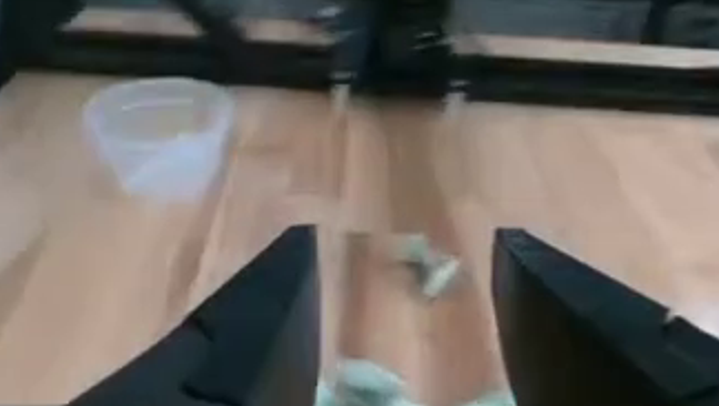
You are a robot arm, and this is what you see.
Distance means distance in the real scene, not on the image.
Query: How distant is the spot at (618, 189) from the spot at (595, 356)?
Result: 52.3cm.
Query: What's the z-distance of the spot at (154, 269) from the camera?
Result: 44.5cm.
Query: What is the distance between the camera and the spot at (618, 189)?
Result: 56.6cm.
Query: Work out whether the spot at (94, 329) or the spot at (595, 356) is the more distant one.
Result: The spot at (94, 329).
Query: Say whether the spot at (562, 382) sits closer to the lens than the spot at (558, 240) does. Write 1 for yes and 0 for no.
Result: 1
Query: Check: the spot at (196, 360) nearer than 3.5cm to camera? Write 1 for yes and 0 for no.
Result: 0
